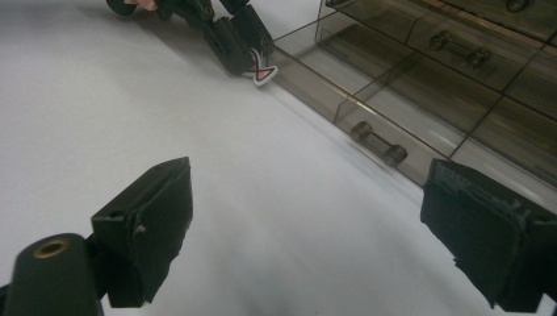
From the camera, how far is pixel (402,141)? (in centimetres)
16.7 cm
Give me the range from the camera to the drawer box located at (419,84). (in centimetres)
21.7 cm
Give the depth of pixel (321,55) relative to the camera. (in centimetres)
25.8 cm
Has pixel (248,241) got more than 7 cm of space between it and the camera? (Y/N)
Y
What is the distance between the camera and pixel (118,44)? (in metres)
0.248 m
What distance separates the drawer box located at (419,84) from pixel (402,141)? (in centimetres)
7.6 cm
